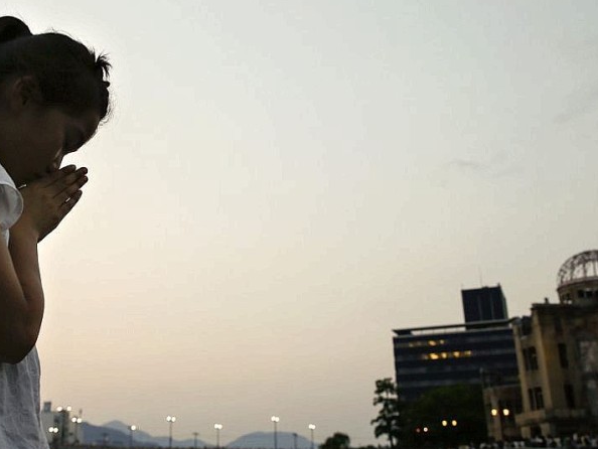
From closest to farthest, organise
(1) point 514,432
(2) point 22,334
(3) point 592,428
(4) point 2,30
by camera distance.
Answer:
(2) point 22,334 → (4) point 2,30 → (3) point 592,428 → (1) point 514,432

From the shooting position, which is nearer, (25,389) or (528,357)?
(25,389)

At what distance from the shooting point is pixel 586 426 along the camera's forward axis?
59.9 metres

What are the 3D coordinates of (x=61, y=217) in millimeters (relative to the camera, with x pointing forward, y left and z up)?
(1776, 638, 19)

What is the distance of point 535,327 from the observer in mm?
64278

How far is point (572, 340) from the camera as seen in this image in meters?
63.3

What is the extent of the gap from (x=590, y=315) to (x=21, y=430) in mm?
69938

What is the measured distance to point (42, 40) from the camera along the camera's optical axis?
178 cm

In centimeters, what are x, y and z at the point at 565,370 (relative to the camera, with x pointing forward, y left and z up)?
(6256, -2547, -1397)

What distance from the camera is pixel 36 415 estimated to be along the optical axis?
1568 mm

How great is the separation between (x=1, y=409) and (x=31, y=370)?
131mm

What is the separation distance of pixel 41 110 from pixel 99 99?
18 cm

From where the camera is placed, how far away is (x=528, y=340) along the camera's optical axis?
216 ft

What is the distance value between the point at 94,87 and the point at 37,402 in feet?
2.73

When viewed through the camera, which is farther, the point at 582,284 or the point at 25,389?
the point at 582,284

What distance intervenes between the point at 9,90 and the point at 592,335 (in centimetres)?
6918

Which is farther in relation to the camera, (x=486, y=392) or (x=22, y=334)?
(x=486, y=392)

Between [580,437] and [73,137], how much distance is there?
59.8 metres

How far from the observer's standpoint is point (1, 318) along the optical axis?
1.42m

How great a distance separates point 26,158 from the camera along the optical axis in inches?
66.4

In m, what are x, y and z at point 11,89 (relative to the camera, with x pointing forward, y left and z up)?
(1.69, 0.74, 0.35)

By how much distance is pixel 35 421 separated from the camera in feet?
5.08

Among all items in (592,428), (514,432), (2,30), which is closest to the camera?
(2,30)
